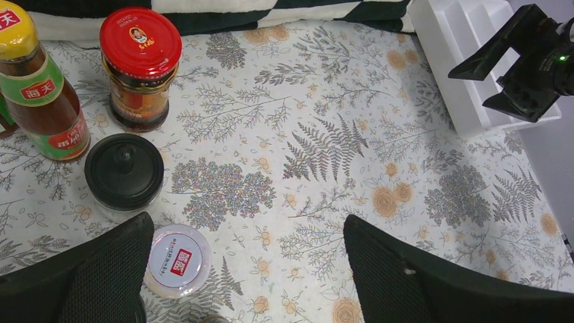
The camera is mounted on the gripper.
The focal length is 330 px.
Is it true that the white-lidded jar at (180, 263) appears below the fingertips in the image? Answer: Yes.
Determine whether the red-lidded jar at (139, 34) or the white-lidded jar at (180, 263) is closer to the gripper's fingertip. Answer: The white-lidded jar.
